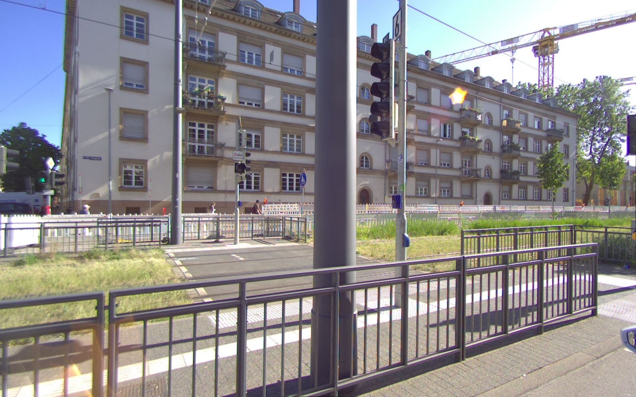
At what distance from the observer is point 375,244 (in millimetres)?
11823

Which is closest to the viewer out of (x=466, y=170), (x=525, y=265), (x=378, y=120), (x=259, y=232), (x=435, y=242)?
(x=378, y=120)

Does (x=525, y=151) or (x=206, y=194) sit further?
(x=525, y=151)

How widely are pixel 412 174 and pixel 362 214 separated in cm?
1896

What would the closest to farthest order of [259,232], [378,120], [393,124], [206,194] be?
[378,120], [393,124], [259,232], [206,194]

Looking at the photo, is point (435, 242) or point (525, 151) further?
point (525, 151)

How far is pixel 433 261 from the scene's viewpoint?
27.7ft

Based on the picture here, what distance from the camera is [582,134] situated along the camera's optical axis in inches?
2335

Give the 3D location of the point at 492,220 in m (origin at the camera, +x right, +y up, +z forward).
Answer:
(9.83, -1.06, 18.59)

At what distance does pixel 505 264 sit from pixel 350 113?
702 centimetres

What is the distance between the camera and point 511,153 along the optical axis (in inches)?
1666

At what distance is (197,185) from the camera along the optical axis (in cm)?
2366

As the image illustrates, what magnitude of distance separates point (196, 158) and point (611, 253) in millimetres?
22597

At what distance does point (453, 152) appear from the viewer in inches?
1459

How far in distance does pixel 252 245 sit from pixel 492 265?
23.8ft

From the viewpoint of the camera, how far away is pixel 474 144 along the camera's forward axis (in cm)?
3761

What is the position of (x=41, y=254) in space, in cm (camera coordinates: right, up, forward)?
(-733, -136, 856)

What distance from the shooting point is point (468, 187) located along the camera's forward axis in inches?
1526

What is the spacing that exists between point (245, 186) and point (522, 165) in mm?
38624

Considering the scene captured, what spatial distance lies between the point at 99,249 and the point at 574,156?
67906 millimetres

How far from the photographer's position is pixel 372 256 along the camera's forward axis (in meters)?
9.16

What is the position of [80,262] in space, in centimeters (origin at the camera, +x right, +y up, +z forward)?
(-559, -138, 760)

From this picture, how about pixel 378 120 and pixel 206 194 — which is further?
pixel 206 194
